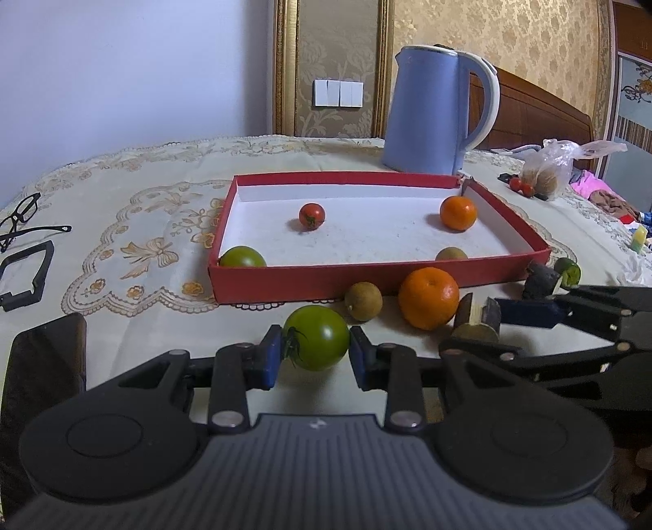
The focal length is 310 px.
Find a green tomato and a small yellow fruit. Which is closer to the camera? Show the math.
Green tomato: at (316, 334), depth ≈ 13.4 cm
Small yellow fruit: at (363, 299), depth ≈ 19.9 cm
Compare the depths: 13.4 < 19.9
Answer: green tomato
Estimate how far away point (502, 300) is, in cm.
17.5
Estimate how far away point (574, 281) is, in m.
0.232
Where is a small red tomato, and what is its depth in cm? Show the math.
Location: (311, 214)
Opposite edges: (302, 206), (321, 224)
Span in the image = √((321 - 302)² + (224 - 206)²) = 26 px
Real span ≈ 2.5 cm
Distance = focal length · real span / span in the image = 310 · 2.5 / 26 = 29.8 cm
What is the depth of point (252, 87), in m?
0.868
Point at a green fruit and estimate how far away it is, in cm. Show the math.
Location: (238, 256)
Opposite edges: (221, 256), (261, 256)
Span in the image = 261 - 221 = 40 px
Real span ≈ 2.9 cm
Distance = focal length · real span / span in the image = 310 · 2.9 / 40 = 22.5 cm
